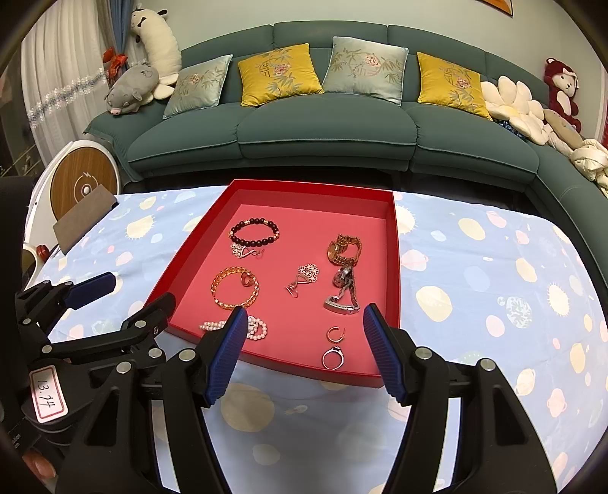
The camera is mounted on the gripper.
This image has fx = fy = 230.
Moving the blue spotted cloth at 497,284 away from the photo's centre by pulling: which side is the puller on, right or left?
right
Which edge of the photo, right or left, is the blue spotted cloth at 497,284 farther from?
left
